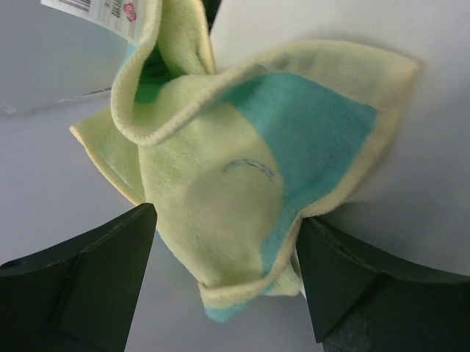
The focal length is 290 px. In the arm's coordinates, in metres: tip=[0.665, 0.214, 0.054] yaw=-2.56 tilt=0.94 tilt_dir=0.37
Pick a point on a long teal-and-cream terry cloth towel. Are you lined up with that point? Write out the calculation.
Long teal-and-cream terry cloth towel: at (240, 152)
Where the gripper would land, going straight down: (239, 204)
Gap right in the image ≈ -0.015 m
Gap up in the image ≈ 0.021 m
Image right, in the arm's axes = (cos(yaw), sin(yaw)) = (cos(-2.56), sin(-2.56)) = (-0.836, -0.549)
Image up, in the arm's axes = (-sin(yaw), cos(yaw)) = (0.549, -0.836)
Move = gap right × image right + gap up × image up = -0.015 × (-0.836, -0.549) + 0.021 × (0.549, -0.836) = (0.024, -0.009) m
Goal = tip + move = (0.665, 0.214) + (0.024, -0.009) = (0.689, 0.205) m
Distance to move = √(0.024² + (-0.009)²) = 0.026 m
Lined up (within 0.02 m)? 0.026 ≥ 0.02, so no
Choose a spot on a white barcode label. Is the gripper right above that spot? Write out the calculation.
White barcode label: at (121, 16)
Where the gripper would land, going straight down: (239, 204)
Gap right in the image ≈ -0.090 m
Gap up in the image ≈ 0.076 m
Image right, in the arm's axes = (cos(yaw), sin(yaw)) = (cos(-2.56), sin(-2.56)) = (-0.836, -0.549)
Image up, in the arm's axes = (-sin(yaw), cos(yaw)) = (0.549, -0.836)
Move = gap right × image right + gap up × image up = -0.090 × (-0.836, -0.549) + 0.076 × (0.549, -0.836) = (0.117, -0.014) m
Goal = tip + move = (0.665, 0.214) + (0.117, -0.014) = (0.782, 0.200) m
Distance to move = √(0.117² + (-0.014)²) = 0.118 m
Lined up (within 0.02 m)? 0.118 ≥ 0.02, so no
